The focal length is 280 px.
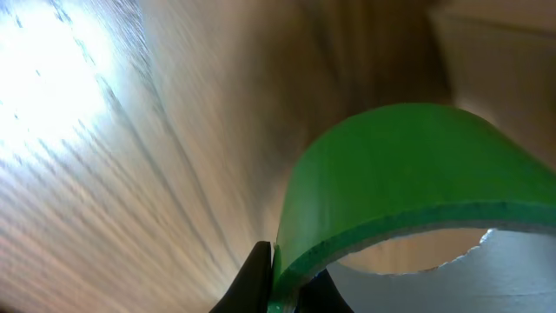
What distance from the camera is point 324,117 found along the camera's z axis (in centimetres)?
13.6

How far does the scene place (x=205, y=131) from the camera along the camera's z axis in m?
0.122

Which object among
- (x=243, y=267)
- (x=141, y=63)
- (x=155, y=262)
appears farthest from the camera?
(x=155, y=262)

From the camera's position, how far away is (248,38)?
0.345ft

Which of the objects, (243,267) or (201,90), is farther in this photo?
(201,90)

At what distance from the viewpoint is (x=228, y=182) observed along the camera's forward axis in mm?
142

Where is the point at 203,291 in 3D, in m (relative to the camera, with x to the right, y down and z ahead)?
(-0.053, 0.092, 0.191)

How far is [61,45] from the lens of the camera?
0.088 meters

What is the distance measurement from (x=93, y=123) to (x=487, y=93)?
0.195 m

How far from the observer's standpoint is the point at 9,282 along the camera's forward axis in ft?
0.446

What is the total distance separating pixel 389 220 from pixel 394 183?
0.010 meters

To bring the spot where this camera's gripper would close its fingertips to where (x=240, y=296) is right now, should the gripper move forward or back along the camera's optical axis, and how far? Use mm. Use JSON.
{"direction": "back", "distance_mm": 35}

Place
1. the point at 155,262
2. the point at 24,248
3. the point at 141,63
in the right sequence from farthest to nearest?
the point at 155,262, the point at 24,248, the point at 141,63

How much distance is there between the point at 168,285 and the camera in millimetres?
176

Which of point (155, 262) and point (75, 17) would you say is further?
point (155, 262)

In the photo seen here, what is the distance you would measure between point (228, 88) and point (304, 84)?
33 millimetres

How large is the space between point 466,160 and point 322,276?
44mm

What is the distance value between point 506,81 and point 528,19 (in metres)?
0.032

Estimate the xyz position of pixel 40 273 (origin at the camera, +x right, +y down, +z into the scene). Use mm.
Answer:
(-120, 58, 139)

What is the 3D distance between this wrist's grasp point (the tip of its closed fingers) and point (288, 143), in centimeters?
6.0

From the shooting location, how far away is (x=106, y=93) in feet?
0.330

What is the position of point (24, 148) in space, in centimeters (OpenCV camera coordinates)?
(-9.5, -0.3, 10.3)

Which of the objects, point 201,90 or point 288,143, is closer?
point 201,90

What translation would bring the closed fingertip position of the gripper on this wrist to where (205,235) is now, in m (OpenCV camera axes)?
(-0.042, 0.011, 0.064)

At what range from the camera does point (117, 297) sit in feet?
0.549

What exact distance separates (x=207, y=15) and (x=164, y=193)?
82 millimetres

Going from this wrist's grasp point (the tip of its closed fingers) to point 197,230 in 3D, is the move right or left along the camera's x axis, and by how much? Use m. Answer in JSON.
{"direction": "left", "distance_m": 0.045}
